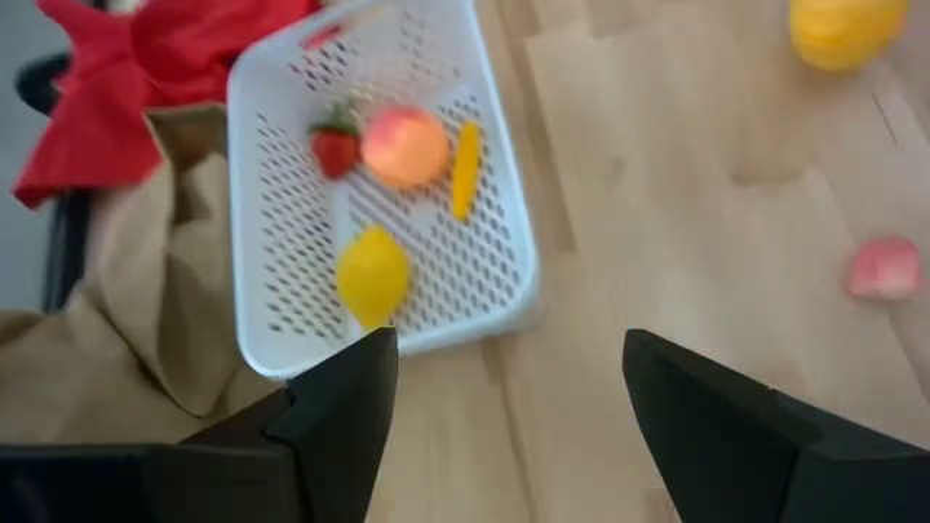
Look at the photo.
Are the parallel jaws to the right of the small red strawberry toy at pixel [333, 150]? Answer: yes
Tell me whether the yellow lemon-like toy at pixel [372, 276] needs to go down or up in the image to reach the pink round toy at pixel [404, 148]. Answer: up
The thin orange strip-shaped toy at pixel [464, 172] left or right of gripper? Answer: left
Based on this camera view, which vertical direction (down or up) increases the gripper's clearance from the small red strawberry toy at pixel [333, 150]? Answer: down
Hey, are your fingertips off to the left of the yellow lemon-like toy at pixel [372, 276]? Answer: no
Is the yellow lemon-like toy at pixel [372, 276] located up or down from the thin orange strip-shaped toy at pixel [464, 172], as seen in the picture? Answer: down
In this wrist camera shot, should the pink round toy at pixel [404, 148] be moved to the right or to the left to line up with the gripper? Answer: right
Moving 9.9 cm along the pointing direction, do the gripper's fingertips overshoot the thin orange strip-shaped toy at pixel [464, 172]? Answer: no
